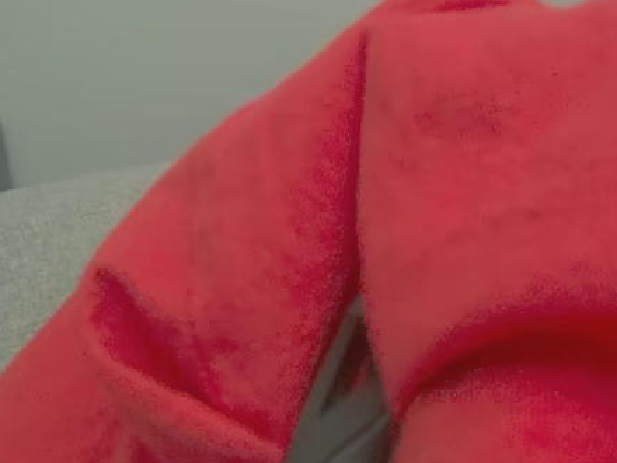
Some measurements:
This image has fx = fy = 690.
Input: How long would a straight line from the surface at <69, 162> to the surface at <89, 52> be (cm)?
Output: 10 cm
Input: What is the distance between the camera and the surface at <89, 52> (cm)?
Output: 59 cm
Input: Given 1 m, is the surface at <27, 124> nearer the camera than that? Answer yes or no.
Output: Yes
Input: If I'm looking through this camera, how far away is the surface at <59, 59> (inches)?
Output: 23 in
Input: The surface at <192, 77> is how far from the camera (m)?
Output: 0.64 m
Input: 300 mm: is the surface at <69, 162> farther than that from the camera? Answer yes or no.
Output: Yes
